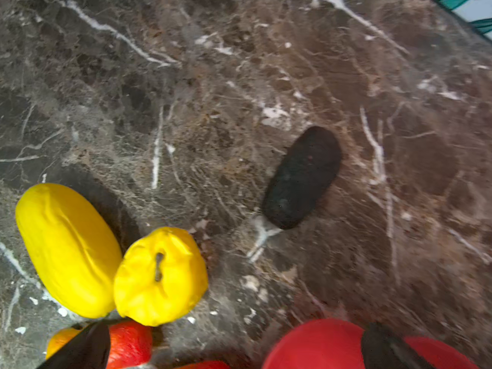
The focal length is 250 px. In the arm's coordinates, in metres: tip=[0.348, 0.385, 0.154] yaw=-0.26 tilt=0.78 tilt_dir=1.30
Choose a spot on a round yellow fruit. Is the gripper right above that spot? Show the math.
Round yellow fruit: pixel (162, 282)
Where the gripper would land: (230, 300)
Gap right in the picture ≈ -0.047 m
Gap up in the picture ≈ 0.016 m
Picture right, in the arm's axes = (cos(yaw), sin(yaw)) = (cos(-0.26), sin(-0.26)) = (0.966, -0.257)
Picture up, in the arm's axes = (-sin(yaw), cos(yaw)) = (0.257, 0.966)
Move = gap right · picture right + gap up · picture up = -0.047 · (0.966, -0.257) + 0.016 · (0.257, 0.966) = (-0.041, 0.028) m
New position = tip + move = (0.348, 0.385) + (-0.041, 0.028) = (0.307, 0.413) m
Length of the move = √((-0.041)² + 0.028²) = 0.050 m
Lined up (within 0.02 m)? 0.050 ≥ 0.02, so no
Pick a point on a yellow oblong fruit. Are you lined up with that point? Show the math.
Yellow oblong fruit: pixel (71, 244)
Where the gripper would land: (230, 300)
Gap right in the picture ≈ -0.117 m
Gap up in the picture ≈ 0.040 m
Picture right, in the arm's axes = (cos(yaw), sin(yaw)) = (cos(-0.26), sin(-0.26)) = (0.966, -0.257)
Picture up, in the arm's axes = (-sin(yaw), cos(yaw)) = (0.257, 0.966)
Move = gap right · picture right + gap up · picture up = -0.117 · (0.966, -0.257) + 0.040 · (0.257, 0.966) = (-0.103, 0.069) m
New position = tip + move = (0.348, 0.385) + (-0.103, 0.069) = (0.245, 0.454) m
Length of the move = √((-0.103)² + 0.069²) = 0.124 m
Lined up (within 0.02 m)? 0.124 ≥ 0.02, so no
